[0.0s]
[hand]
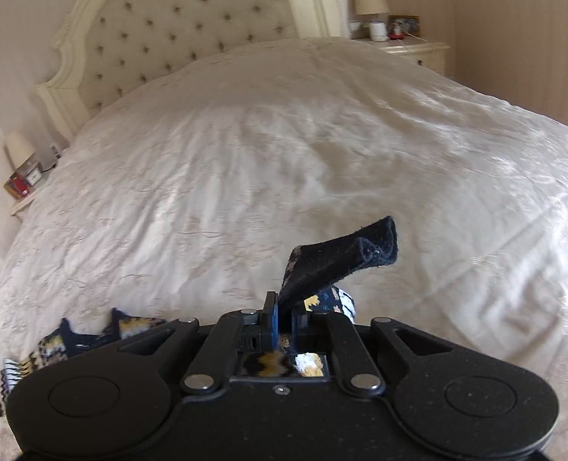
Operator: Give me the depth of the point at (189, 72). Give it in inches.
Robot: Maybe 45.2 in.
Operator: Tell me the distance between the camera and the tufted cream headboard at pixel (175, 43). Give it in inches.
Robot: Approximately 46.3 in.
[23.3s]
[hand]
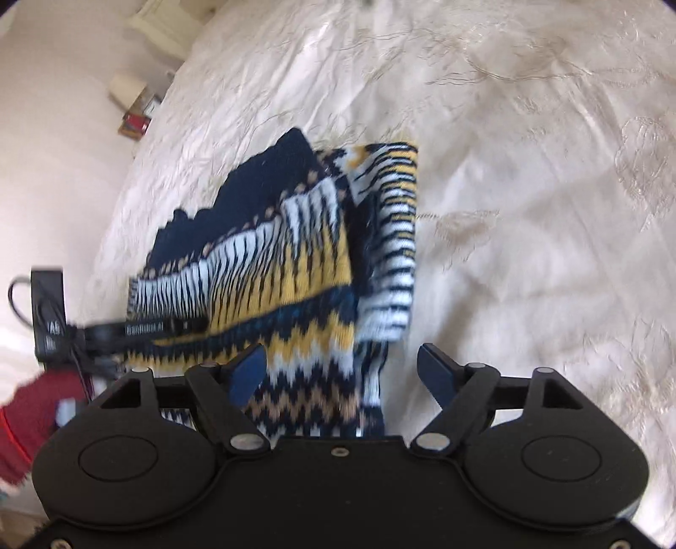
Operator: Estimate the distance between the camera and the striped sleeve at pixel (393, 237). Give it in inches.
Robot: Looks like 7.0 in.
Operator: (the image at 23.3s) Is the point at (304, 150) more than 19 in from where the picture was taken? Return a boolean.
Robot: False
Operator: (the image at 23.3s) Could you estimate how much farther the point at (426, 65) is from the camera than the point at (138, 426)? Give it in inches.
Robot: Around 6.3 in, I think.
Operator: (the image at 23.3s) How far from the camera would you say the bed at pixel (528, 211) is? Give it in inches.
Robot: The camera is 5.6 in from the bed at pixel (528, 211).
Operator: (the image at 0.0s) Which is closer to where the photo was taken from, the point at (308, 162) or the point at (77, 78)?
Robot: The point at (308, 162), I think.
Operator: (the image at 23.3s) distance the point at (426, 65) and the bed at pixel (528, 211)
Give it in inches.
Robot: ~6.3 in
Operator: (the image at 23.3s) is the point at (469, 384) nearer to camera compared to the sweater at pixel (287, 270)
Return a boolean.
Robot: True
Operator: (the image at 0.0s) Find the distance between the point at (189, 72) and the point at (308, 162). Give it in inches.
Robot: The distance is about 40.1 in.
